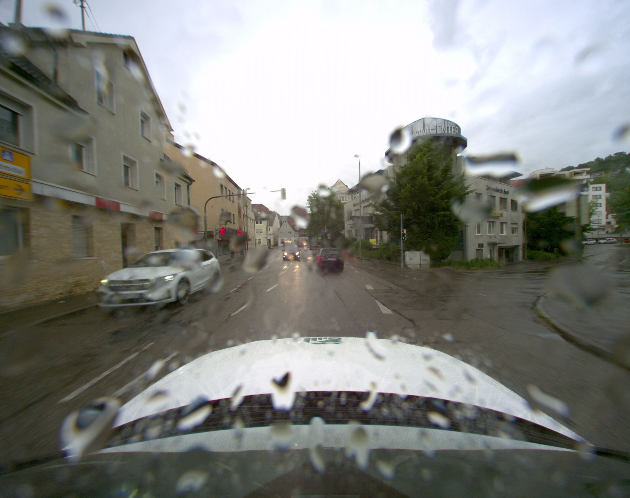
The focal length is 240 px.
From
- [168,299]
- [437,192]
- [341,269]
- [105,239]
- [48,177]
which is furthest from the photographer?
[437,192]

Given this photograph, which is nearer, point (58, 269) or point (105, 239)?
point (58, 269)

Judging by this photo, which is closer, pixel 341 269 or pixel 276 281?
pixel 276 281

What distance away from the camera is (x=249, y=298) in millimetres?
7122

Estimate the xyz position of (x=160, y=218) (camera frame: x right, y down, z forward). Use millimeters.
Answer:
(-8751, -1586, 12949)

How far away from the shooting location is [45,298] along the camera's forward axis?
708 cm

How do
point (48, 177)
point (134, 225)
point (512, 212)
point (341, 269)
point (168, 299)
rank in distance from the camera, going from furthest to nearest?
point (512, 212) → point (341, 269) → point (134, 225) → point (48, 177) → point (168, 299)

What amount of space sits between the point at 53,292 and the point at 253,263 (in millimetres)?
13987

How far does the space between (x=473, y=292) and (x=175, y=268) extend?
10142 mm

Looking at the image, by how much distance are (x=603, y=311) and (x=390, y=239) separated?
23.5m

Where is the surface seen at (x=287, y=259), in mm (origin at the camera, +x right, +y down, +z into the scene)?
(-3550, 1247, 26018)

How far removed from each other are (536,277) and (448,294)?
13.4 meters

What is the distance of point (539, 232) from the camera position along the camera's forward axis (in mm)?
35954

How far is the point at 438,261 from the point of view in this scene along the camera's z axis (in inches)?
931

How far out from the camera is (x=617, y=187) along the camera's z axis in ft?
31.4

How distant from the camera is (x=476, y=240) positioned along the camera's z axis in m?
26.5

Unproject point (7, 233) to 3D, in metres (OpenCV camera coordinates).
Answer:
(-8.34, -0.37, 6.31)

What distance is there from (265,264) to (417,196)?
1405 centimetres

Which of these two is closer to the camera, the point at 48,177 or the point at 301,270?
the point at 48,177

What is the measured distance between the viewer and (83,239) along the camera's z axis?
8.65 m

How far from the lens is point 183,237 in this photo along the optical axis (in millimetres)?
15828

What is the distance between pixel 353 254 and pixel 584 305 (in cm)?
2159

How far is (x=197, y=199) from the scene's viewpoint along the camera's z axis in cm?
2290
